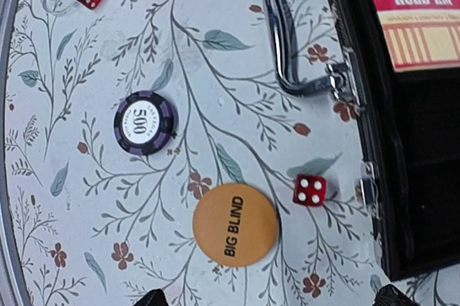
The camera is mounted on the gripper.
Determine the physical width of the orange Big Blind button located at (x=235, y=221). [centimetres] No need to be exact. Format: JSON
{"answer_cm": 5}
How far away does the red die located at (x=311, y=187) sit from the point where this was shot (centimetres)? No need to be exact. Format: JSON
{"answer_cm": 14}
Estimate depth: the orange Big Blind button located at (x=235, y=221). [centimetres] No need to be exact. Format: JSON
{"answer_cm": 16}
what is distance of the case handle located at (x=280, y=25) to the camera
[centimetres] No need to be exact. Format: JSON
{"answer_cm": 15}
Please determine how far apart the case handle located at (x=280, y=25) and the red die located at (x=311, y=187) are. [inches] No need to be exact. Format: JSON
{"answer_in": 4}
